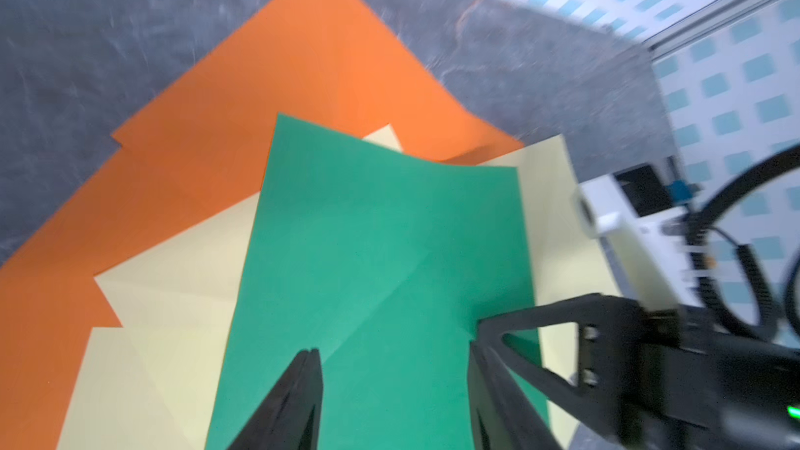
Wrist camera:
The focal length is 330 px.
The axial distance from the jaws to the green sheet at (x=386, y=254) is 5 inches.
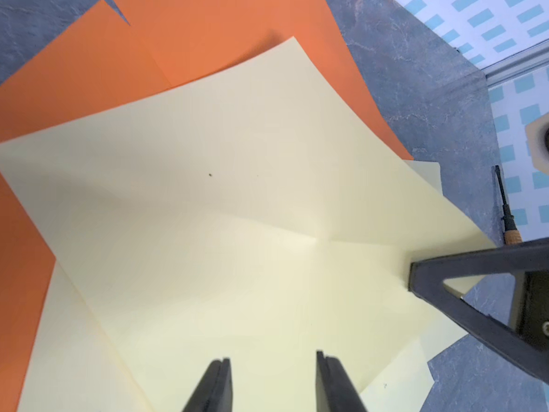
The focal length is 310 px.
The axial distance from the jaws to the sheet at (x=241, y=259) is 4 inches.
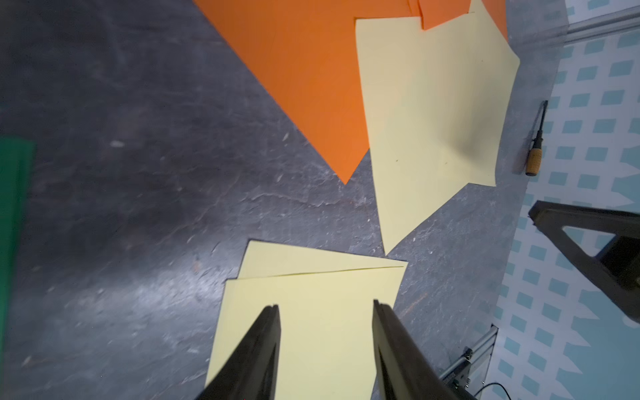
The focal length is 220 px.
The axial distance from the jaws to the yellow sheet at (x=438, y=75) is 8 inches.
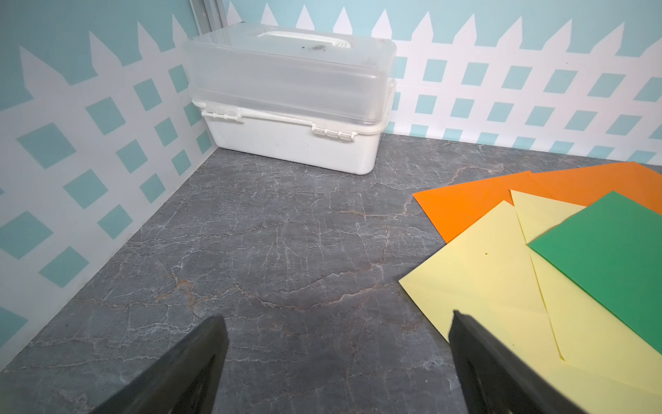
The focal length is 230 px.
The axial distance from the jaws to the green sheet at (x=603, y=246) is 5 inches.
